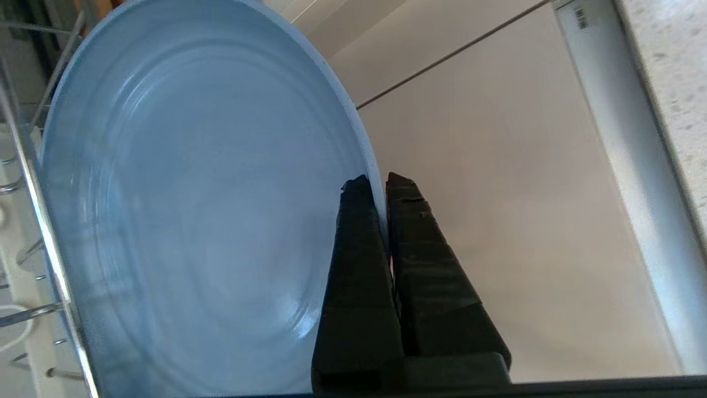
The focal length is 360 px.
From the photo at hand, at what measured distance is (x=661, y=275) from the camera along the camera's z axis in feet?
0.832

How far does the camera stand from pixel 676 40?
21.0 cm

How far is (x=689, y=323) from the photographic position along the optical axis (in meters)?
0.249

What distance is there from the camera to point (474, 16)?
29.6cm

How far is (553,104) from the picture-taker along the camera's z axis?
0.899 ft

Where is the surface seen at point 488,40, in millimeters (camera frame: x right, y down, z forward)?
(112, -135, 293)

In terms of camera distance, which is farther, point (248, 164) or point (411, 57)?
point (411, 57)

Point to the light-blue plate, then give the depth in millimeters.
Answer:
(194, 210), 202 millimeters

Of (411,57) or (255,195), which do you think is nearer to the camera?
(255,195)

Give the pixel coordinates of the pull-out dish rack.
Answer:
(49, 248)

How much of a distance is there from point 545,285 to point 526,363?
8.3cm

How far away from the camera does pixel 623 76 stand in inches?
9.55

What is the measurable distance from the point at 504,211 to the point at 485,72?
4.75 inches

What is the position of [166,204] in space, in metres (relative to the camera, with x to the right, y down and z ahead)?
(-0.106, 0.000, 0.204)

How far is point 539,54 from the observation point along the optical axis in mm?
272

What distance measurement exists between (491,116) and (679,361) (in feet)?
0.750

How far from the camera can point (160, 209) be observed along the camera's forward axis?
0.205 metres

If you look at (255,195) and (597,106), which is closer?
(255,195)

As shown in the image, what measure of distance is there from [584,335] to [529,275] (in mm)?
62
